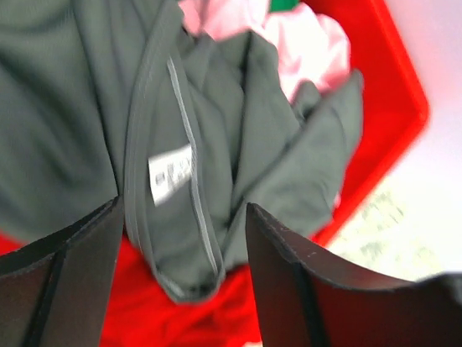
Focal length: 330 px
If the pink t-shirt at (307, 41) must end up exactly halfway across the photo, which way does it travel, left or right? left
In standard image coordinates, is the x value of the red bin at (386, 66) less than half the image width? no
